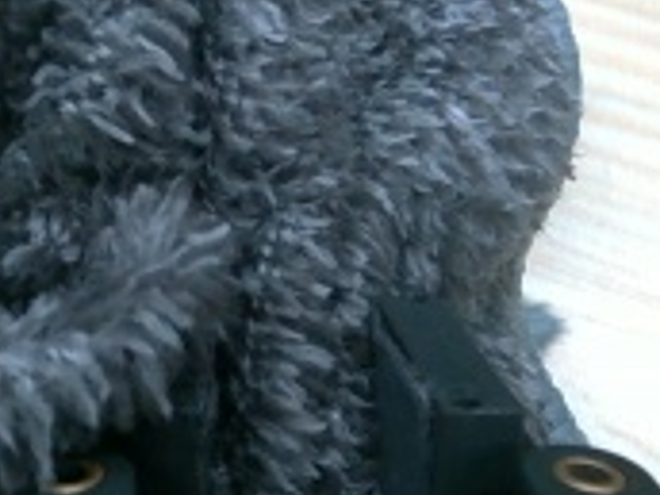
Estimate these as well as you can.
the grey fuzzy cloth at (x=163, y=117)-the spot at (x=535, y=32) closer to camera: The grey fuzzy cloth at (x=163, y=117)
